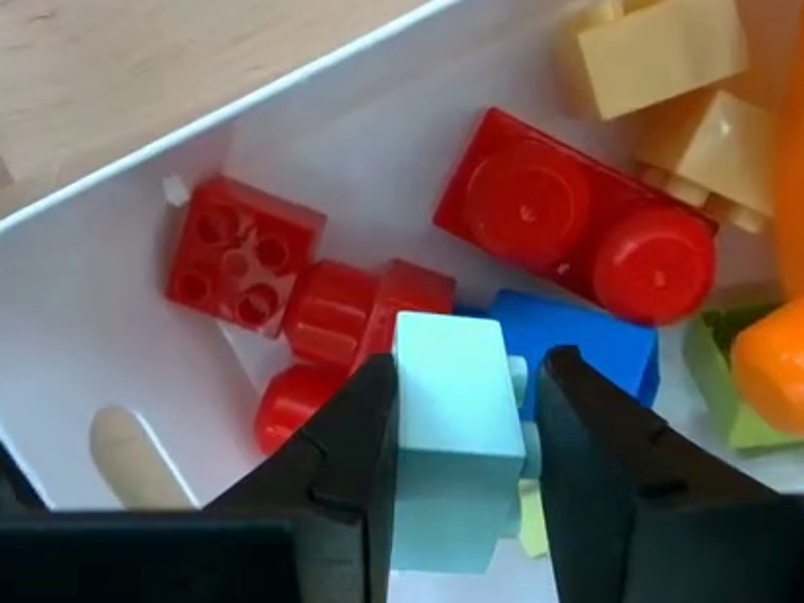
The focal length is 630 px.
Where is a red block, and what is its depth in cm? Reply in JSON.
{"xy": [539, 203], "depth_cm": 13.6}
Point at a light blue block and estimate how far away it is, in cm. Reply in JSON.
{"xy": [461, 442], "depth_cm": 8.9}
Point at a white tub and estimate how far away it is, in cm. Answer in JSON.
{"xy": [344, 139], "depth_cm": 16.8}
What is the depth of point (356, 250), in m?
0.175
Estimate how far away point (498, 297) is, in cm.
15.6
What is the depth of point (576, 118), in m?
0.163
